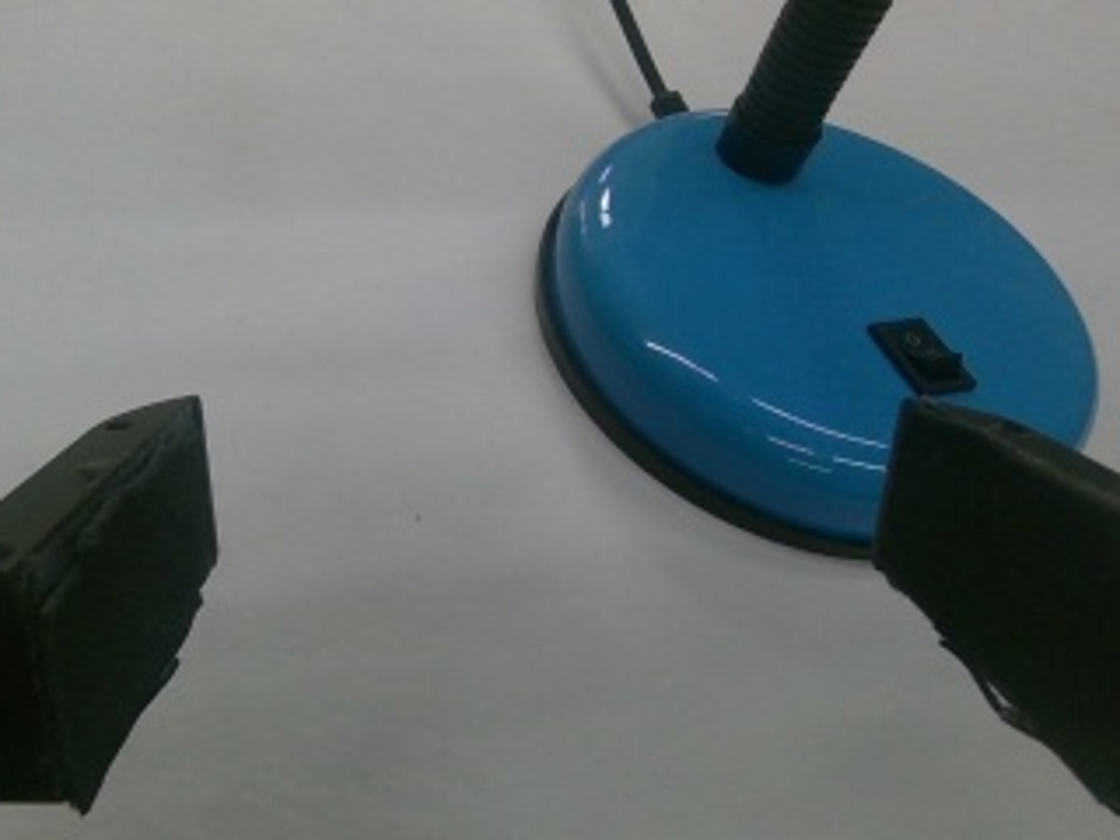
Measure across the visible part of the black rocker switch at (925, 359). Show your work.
Physical size ~ 2.1 cm
Edge pixels: (894, 320), (953, 394)
Size in pixels = sqrt((953 - 894)**2 + (394 - 320)**2) = 95 px
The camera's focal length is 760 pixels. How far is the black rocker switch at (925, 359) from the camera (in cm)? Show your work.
Distance = focal length * physical size / size in pixels = 760 * 2.1 / 95 = 16.8 cm
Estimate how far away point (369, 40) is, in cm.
26.6
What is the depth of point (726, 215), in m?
0.192
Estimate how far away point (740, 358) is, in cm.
16.4
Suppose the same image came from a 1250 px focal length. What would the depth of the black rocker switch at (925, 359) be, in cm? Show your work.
Distance = focal length * physical size / size in pixels = 1250 * 2.1 / 95 = 27.6 cm
